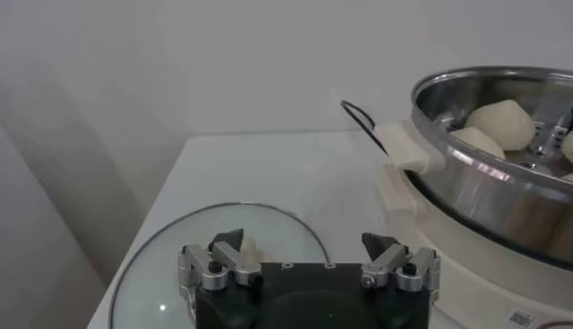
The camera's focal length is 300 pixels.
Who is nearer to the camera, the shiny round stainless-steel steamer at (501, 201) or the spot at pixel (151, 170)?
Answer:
shiny round stainless-steel steamer at (501, 201)
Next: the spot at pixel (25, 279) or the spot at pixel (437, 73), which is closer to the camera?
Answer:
spot at pixel (437, 73)
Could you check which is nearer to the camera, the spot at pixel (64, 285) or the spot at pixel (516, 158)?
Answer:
spot at pixel (516, 158)
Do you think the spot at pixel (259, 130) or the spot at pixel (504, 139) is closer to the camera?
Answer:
spot at pixel (504, 139)
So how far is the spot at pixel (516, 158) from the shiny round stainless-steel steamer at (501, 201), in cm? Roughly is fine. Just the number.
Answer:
15
